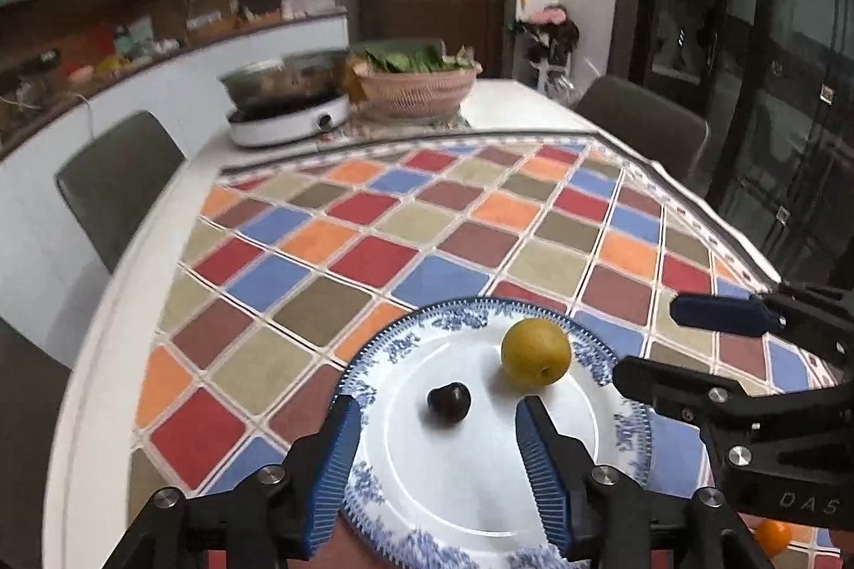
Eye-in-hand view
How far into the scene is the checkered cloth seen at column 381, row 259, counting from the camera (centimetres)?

The checkered cloth seen at column 381, row 259 sits about 36.1 centimetres away.

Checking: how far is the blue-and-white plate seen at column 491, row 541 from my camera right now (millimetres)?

I'd say 181 millimetres.

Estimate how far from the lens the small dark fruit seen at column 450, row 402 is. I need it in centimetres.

That's 22.8 centimetres.

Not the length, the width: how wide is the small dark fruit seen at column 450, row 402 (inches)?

1.1 inches

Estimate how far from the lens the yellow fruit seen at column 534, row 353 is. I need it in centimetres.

It's roughly 23.3 centimetres from the lens.

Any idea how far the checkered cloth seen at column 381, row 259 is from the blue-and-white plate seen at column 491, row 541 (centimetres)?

About 26.8 centimetres, straight-line.

